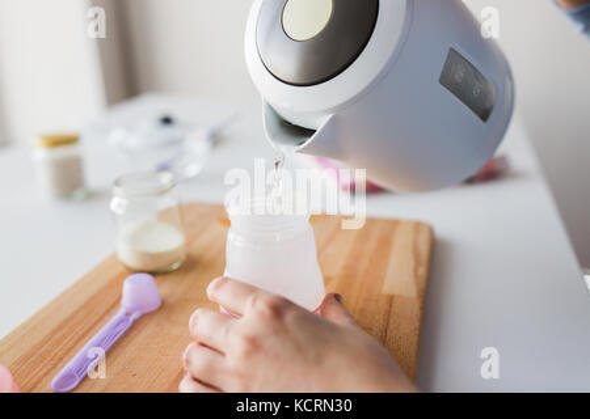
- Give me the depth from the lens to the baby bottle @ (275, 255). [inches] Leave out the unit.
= 24.0
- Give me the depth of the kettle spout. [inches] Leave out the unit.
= 25.0
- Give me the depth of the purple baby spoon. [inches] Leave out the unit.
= 25.0
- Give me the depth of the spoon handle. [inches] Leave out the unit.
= 24.0
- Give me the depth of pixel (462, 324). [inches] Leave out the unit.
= 25.5
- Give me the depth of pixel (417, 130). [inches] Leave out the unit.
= 24.3
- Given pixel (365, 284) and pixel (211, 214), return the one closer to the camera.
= pixel (365, 284)
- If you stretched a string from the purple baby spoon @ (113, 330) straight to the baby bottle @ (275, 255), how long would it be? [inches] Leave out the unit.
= 5.5
